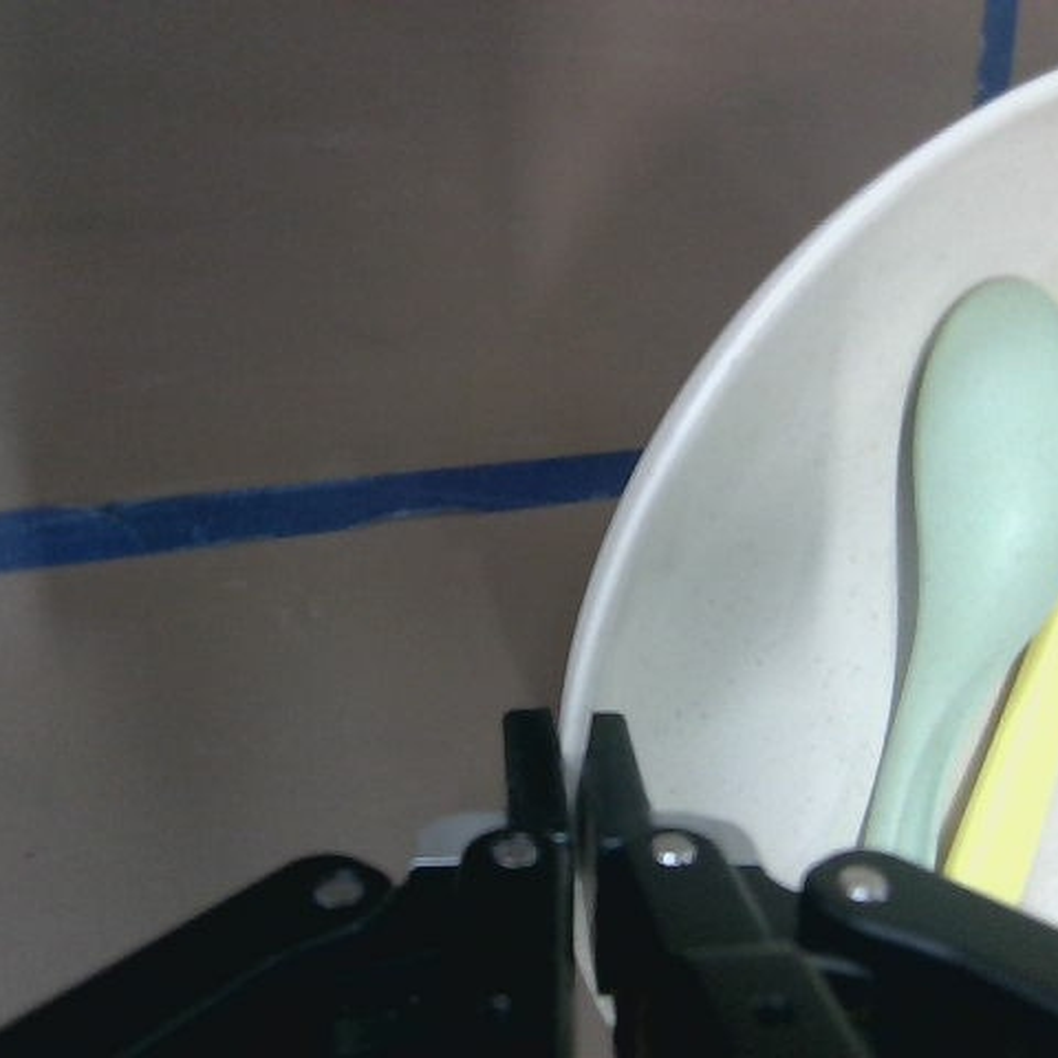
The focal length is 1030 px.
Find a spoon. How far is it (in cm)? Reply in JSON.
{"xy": [1008, 435], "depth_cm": 16.2}
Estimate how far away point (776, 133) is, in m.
0.208
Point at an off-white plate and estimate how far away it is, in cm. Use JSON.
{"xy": [743, 638], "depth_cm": 17.1}
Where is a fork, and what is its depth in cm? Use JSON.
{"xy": [1008, 810], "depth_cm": 19.2}
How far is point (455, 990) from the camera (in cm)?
8.2
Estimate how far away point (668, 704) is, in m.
0.169
